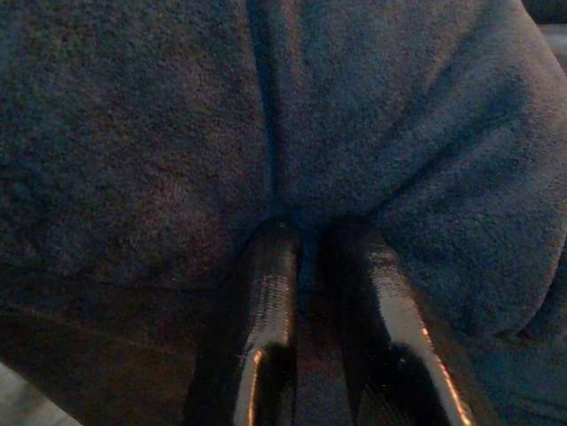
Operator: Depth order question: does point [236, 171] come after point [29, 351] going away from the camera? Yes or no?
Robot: no
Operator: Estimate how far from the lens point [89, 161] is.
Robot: About 7.2 cm from the camera.
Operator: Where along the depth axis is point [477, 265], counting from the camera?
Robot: Somewhere near 9.8 cm.
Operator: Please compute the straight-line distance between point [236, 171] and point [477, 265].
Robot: Close to 7.1 cm.
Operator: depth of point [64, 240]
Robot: Roughly 7.7 cm.
